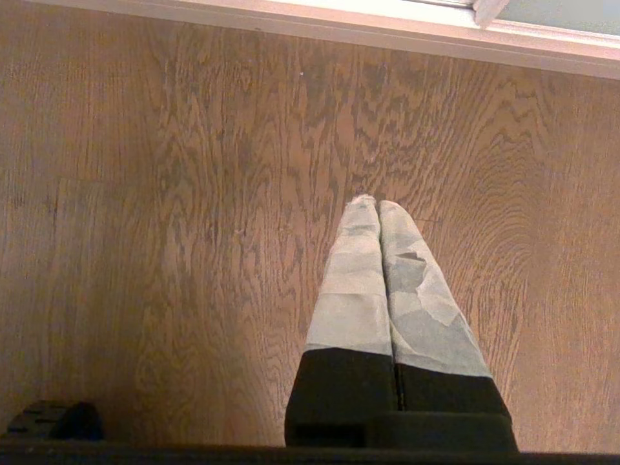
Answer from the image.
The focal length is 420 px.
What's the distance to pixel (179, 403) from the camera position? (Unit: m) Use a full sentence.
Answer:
The range from the camera to pixel (179, 403) is 0.569m.
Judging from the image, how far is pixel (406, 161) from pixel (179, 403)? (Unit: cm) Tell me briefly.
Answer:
Straight-line distance, pixel (406, 161) to pixel (179, 403): 44.1cm.
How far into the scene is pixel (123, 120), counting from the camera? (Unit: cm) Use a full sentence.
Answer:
The distance between the lens and pixel (123, 120) is 55.1cm.
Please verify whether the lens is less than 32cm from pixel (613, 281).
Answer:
No
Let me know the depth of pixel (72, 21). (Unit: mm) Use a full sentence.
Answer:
From the viewpoint of this photo, pixel (72, 21) is 546mm away.
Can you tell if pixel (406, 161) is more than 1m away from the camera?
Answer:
No
